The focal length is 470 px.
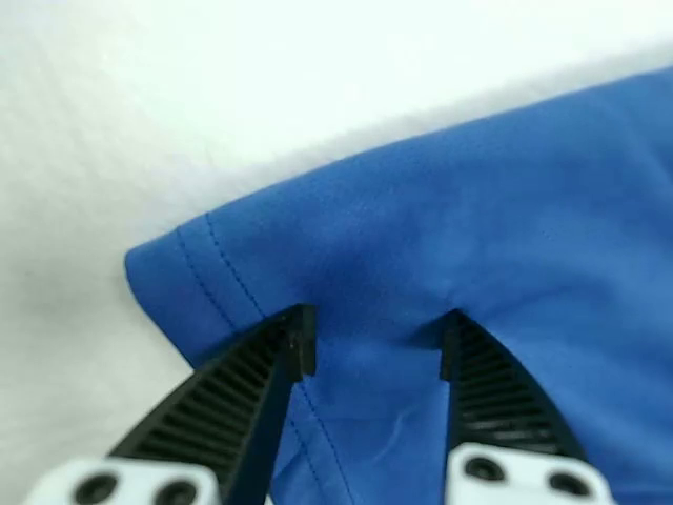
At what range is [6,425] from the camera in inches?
5.78

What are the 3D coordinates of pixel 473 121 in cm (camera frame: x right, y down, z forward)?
(3.3, -3.1, 11.5)

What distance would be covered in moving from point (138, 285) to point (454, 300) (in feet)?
0.281

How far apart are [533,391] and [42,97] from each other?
5.06 inches

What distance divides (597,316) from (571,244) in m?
0.023

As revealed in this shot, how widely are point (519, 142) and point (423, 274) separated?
3.9cm

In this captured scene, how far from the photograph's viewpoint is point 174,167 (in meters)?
0.125

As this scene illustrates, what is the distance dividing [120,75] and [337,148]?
0.184 feet

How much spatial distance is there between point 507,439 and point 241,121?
9.4 cm

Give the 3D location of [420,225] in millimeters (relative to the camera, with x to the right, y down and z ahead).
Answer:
(21, -6, 118)

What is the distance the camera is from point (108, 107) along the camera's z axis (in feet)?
0.382

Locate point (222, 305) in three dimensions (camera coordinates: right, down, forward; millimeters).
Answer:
(-29, 14, 121)

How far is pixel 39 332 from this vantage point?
0.446 ft

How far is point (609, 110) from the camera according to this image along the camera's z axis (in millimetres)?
112

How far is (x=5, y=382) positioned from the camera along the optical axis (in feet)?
0.463

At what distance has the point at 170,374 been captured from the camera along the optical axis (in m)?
0.143

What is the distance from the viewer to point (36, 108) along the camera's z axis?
0.116m

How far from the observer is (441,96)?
0.406 feet
